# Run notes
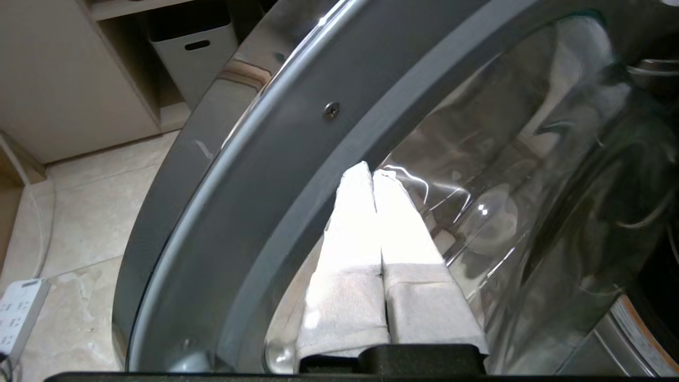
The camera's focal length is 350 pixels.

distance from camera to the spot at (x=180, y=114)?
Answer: It's about 43.6 in away.
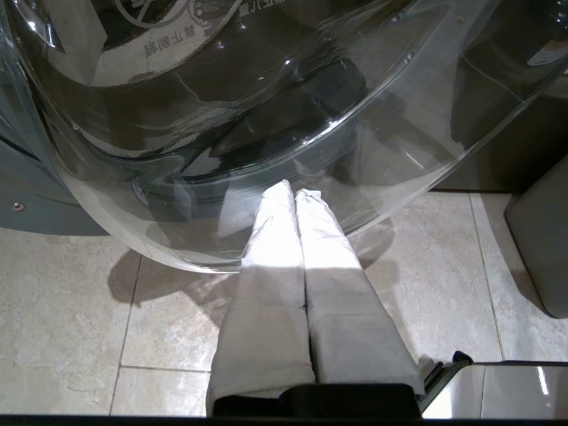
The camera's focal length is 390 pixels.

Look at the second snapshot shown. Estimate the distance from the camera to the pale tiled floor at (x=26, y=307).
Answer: It's about 26.5 in away.
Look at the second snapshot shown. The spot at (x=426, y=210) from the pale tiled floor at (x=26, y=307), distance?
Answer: 31.4 in
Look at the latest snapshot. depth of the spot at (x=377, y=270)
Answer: It's roughly 29.5 in from the lens.
